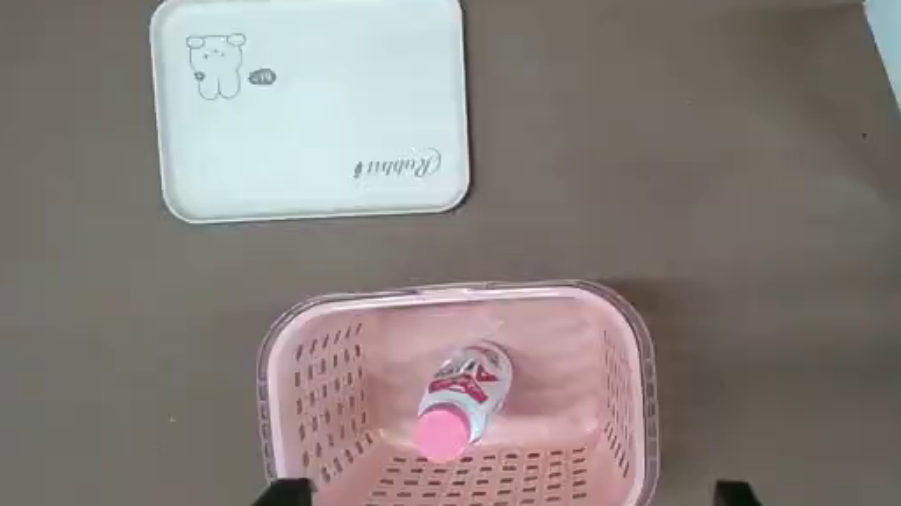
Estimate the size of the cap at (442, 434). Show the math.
Real size ≈ 3.8 cm
Edges: (442, 406), (442, 461)
Apparent size = 461 - 406 = 55 px
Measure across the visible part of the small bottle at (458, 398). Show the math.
Real size ≈ 5.5 cm
Edges: (430, 380), (487, 418)
Apparent size = √((487 - 430)² + (418 - 380)²) = 69 px
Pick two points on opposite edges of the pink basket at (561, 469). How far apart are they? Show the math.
Real size ≈ 29.6 cm
Edges: (262, 425), (655, 405)
Apparent size = √((655 - 262)² + (425 - 405)²) = 394 px
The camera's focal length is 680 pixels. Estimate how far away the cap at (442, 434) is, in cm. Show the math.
Depth = focal length · real size / apparent size = 680 · 3.8 / 55 = 47.0 cm
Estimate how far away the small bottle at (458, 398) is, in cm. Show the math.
Depth = focal length · real size / apparent size = 680 · 5.5 / 69 = 54.2 cm
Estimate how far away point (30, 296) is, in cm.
68.9
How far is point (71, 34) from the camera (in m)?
0.673
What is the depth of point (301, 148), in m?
0.670
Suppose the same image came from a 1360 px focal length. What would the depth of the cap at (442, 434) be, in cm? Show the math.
Depth = focal length · real size / apparent size = 1360 · 3.8 / 55 = 94.0 cm
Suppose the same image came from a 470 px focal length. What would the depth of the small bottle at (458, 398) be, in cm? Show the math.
Depth = focal length · real size / apparent size = 470 · 5.5 / 69 = 37.5 cm
